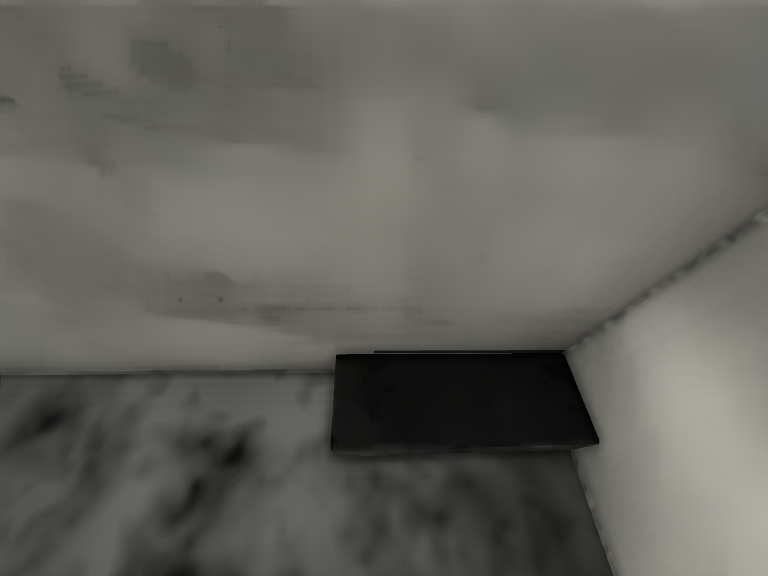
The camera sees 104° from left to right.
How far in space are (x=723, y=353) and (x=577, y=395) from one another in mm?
76

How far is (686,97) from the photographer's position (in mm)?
65

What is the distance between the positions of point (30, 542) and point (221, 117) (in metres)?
0.21

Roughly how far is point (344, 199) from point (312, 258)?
28 mm

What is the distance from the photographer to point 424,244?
0.10 metres

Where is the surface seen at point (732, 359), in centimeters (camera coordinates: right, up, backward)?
(11.9, -2.4, -10.1)

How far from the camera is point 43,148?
6.9cm

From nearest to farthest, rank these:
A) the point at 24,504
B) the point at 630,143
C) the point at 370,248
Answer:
the point at 630,143
the point at 370,248
the point at 24,504

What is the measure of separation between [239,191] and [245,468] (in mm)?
149

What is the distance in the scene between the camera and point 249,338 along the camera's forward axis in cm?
15.2

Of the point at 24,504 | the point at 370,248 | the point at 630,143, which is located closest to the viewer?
the point at 630,143

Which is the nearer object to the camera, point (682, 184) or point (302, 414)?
point (682, 184)

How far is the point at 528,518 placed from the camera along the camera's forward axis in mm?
155

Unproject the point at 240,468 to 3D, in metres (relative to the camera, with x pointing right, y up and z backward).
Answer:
(-0.076, -0.096, -0.158)

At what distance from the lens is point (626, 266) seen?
0.374ft

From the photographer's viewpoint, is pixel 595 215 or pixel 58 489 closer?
pixel 595 215

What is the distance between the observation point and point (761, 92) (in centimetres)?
6.5

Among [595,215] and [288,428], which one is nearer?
[595,215]

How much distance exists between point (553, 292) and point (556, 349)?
7.0 centimetres

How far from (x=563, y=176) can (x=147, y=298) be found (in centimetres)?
15.3

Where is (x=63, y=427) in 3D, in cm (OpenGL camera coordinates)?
(-17.5, -7.6, -16.3)

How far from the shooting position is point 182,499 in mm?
149

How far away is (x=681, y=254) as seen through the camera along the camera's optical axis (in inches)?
4.30
